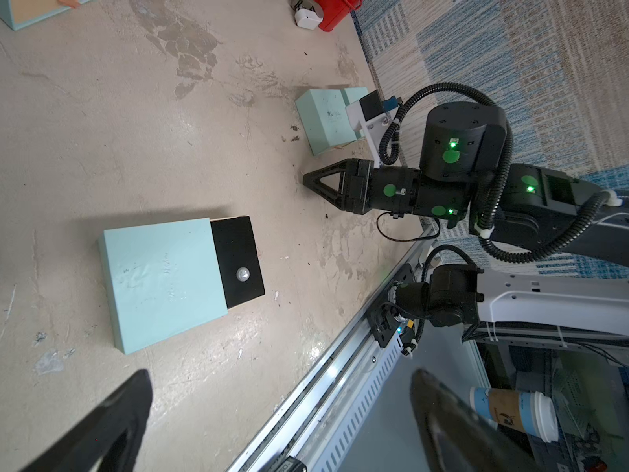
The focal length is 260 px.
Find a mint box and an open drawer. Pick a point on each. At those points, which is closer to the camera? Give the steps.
Mint box: pixel (162, 281), depth: about 22.1 cm
Open drawer: pixel (234, 240), depth: about 27.9 cm
Compare the depths: 22.1 < 27.9
Answer: mint box
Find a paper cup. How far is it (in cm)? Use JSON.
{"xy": [510, 411], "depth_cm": 58.0}
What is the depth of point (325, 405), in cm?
35.8
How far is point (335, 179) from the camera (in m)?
0.418
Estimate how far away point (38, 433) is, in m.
0.185
